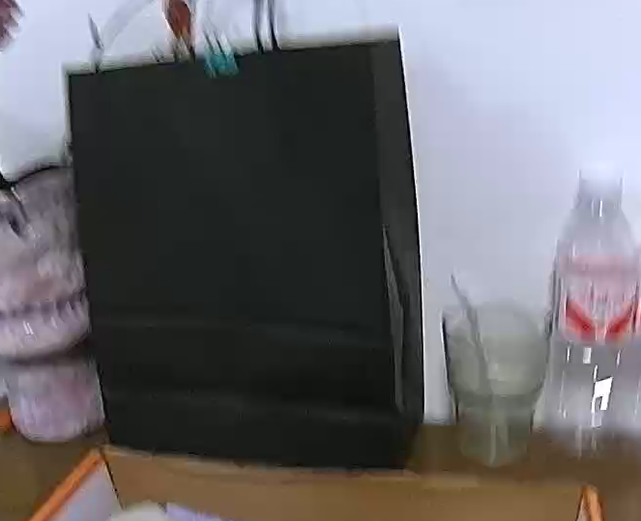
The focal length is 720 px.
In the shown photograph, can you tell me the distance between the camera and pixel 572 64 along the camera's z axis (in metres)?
0.503

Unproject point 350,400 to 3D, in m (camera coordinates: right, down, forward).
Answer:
(0.022, 0.101, 0.513)

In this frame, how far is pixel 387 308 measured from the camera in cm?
47.7

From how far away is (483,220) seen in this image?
0.562m

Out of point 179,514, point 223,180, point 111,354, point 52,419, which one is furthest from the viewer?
point 52,419

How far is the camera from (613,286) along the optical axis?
0.496 meters

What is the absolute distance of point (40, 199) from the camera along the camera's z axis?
56.1 centimetres

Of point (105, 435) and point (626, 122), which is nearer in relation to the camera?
point (626, 122)

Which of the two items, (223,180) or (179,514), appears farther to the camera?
(223,180)

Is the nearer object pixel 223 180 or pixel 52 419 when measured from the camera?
pixel 223 180

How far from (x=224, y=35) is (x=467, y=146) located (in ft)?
0.693

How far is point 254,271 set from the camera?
511mm

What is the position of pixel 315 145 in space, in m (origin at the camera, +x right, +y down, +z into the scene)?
(-0.003, -0.076, 0.469)

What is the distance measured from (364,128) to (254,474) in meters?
0.230

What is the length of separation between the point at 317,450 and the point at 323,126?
0.241 metres

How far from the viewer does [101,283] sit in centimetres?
55.2

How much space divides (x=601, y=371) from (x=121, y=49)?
0.455m

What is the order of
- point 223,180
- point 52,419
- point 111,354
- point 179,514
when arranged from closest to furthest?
point 179,514, point 223,180, point 111,354, point 52,419

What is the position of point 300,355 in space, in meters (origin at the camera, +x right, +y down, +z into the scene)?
(-0.015, 0.068, 0.516)

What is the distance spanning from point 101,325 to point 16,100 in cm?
25.3

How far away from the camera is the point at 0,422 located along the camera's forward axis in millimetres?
653

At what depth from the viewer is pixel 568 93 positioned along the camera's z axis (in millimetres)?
511

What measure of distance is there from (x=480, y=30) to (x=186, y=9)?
220mm
